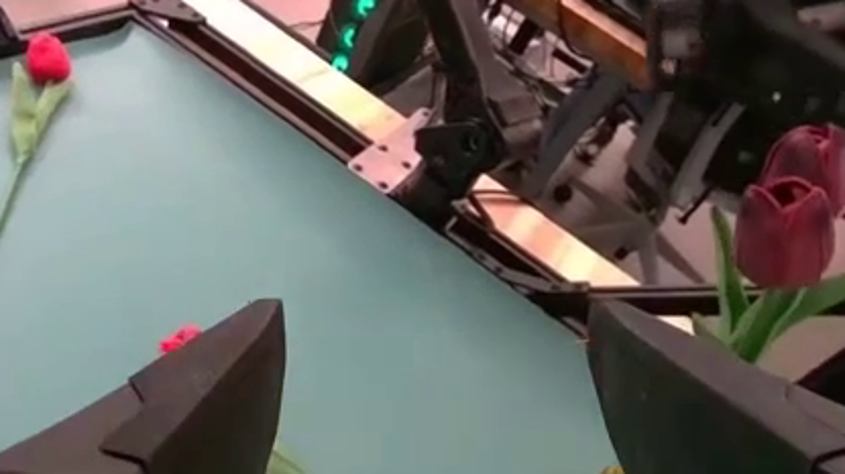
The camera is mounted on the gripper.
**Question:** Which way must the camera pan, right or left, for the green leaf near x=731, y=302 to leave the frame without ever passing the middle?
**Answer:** left

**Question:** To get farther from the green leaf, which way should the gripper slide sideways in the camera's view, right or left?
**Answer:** left

